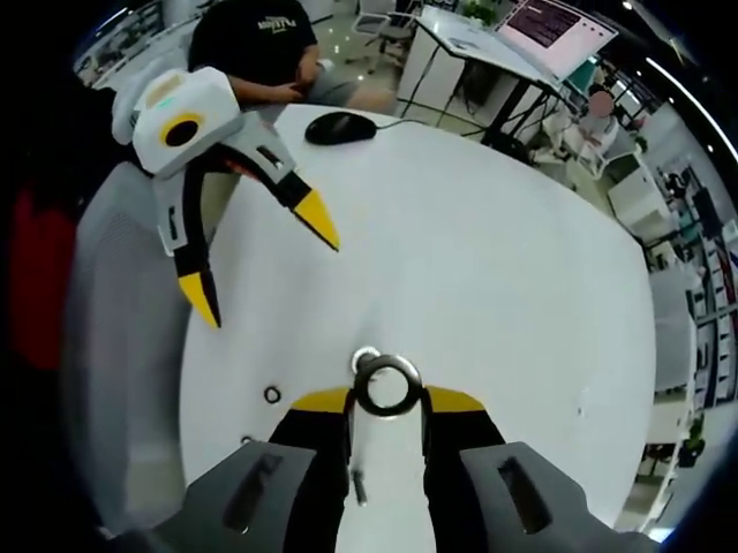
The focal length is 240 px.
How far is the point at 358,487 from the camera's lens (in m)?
0.178

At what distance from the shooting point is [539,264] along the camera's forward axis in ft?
1.068

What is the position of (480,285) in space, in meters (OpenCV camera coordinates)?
(0.132, 0.003, 0.294)

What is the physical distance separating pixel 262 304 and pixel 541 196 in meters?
0.501

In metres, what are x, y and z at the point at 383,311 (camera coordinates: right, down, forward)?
(0.007, 0.031, 0.264)

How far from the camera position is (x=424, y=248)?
295 millimetres

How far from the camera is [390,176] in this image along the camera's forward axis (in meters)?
0.320

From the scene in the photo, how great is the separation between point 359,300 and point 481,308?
0.151 meters

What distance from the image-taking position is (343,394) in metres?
0.096

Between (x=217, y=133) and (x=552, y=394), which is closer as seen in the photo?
(x=217, y=133)

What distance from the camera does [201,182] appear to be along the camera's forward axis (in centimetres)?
15.2

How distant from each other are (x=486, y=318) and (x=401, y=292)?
0.113 meters

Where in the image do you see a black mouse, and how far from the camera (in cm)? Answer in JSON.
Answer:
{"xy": [340, 128], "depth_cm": 30.6}

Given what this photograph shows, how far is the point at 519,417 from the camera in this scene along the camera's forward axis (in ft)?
0.825

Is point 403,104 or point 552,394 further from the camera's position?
point 403,104

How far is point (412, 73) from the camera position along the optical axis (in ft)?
4.277

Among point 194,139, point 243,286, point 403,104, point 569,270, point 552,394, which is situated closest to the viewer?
point 194,139

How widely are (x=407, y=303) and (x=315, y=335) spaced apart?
106 millimetres
